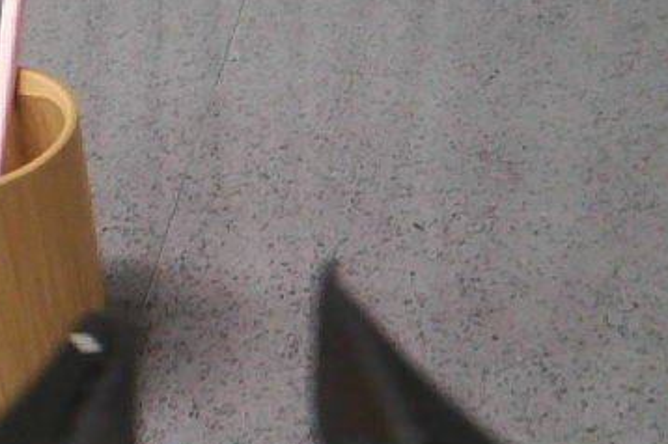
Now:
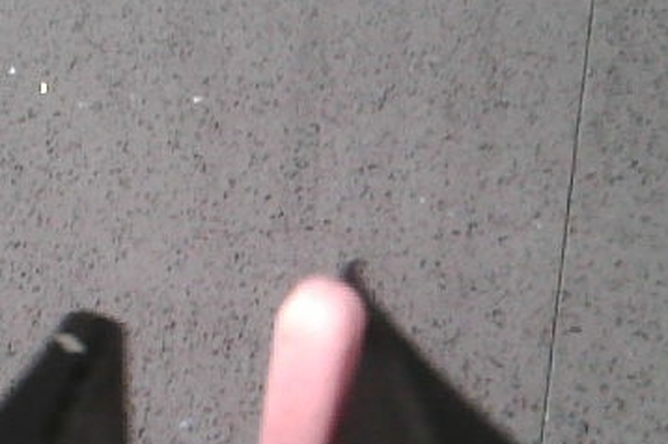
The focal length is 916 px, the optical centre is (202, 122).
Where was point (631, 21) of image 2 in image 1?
[266, 3]
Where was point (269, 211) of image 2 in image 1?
hidden
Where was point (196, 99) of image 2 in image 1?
hidden
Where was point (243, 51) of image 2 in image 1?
[35, 19]
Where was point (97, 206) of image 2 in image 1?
out of view
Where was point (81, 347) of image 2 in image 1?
on the gripper
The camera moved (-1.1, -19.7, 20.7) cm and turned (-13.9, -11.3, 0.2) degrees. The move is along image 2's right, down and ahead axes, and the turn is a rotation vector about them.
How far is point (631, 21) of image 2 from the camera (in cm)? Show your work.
Same point in image 1: (266, 3)
Lens distortion: small
With the camera's turn undone = (266, 3) rotated by (13.9, 11.3, -0.2) degrees = (463, -245)
Parallax in y = -245 - 21 = -266 px
Pixels from centre = -245 - 122 = -367 px
Depth = (focal length · move down - pixels from centre · move ahead) / parallax = (916 · (-19.7) - (-367) · 20.7) / (-266) = (-18045.2 - (-7596.9)) / (-266) = -10448.3 / (-266) = 39.3 cm
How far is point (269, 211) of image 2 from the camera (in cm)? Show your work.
Same point in image 1: hidden, so can't triangulate
Estimated depth ≈ 35.6 cm
